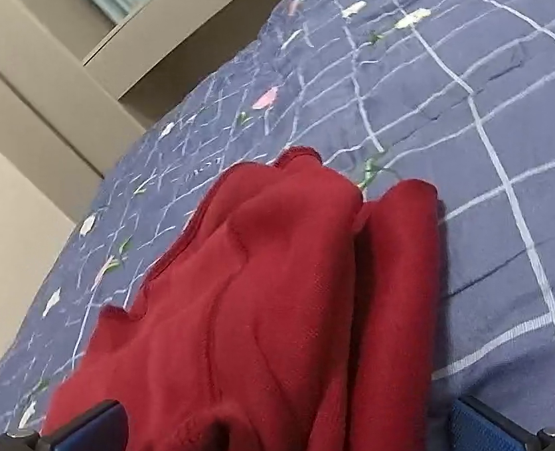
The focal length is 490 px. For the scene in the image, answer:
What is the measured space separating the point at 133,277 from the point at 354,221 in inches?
13.64

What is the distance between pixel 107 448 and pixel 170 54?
1.839 meters

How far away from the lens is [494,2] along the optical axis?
34.6 cm

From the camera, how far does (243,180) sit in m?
0.277

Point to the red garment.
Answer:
[269, 333]

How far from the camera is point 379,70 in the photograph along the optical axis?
1.302ft

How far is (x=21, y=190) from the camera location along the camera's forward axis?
1.863 m

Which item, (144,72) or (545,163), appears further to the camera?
(144,72)

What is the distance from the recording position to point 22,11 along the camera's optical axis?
5.050 feet

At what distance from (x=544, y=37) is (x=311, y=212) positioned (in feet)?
0.674

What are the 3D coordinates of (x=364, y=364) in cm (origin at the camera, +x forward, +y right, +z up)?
(14.3, 2.6, -4.1)

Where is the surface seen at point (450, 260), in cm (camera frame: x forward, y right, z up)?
(18.1, 6.5, -1.2)

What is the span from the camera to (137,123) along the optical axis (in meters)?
1.777

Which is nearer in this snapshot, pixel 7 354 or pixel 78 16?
pixel 7 354

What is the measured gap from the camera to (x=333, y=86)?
44.6cm

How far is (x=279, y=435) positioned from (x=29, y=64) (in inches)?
75.20

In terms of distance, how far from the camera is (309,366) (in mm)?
143

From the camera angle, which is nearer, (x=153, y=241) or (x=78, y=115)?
(x=153, y=241)
